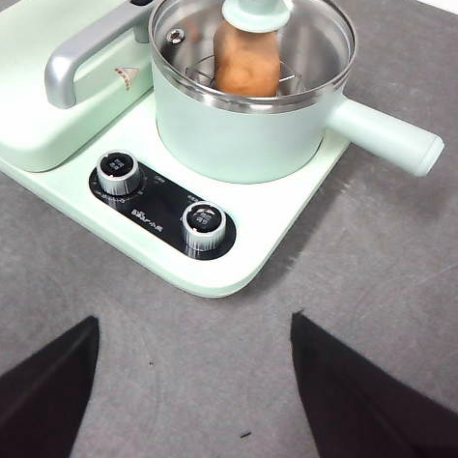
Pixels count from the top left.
how much do we translate the arm in the plane perpendicular to the gripper's axis to target the steamer at (235, 139)
A) 3.0 centimeters left, 1.4 centimeters up B) 3.0 centimeters right, 1.4 centimeters up
B)
Are the gripper fingertips closer than 50 centimeters to the orange-brown potato at (247, 58)?
A) No B) Yes
B)
The lid at (312, 34), left or right of the fingertips, and how much?
A) 9.7 centimeters right B) 9.7 centimeters left
A)
Advance the TCP 20 centimeters along its approach direction: would it remain short of the lid at (312, 34)?
A) Yes B) No
A)
gripper pushed 30 centimeters where it points... still short of the steamer at (235, 139)?
A) No B) Yes
A)
